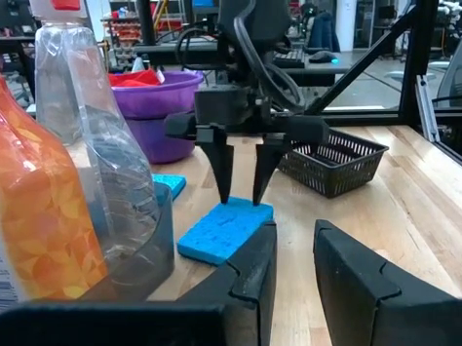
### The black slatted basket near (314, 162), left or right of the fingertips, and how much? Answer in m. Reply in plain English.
The left/right displacement of the black slatted basket near (314, 162) relative to the tool tip is 0.050 m right.

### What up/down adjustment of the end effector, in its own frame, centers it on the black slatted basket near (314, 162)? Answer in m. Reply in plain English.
In the gripper's frame, the vertical correction needed to align with the black slatted basket near (314, 162) is 0.066 m down.

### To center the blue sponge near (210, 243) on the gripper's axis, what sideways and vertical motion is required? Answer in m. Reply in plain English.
The in-plane displacement from the gripper axis to the blue sponge near (210, 243) amounts to 0.068 m left and 0.111 m down.

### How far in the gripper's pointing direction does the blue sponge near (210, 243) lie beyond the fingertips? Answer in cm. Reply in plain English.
The approach-axis offset between the TCP and the blue sponge near (210, 243) is 17.5 cm.

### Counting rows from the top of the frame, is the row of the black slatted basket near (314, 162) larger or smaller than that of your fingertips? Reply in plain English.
The row number is smaller for the black slatted basket near (314, 162).

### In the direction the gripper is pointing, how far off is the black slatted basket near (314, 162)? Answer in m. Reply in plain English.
Along the gripper's pointing direction, the black slatted basket near (314, 162) lies ahead of the fingertips by 0.301 m.

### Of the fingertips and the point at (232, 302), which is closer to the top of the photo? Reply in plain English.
The fingertips are nearer the top of the photo than the point at (232, 302).

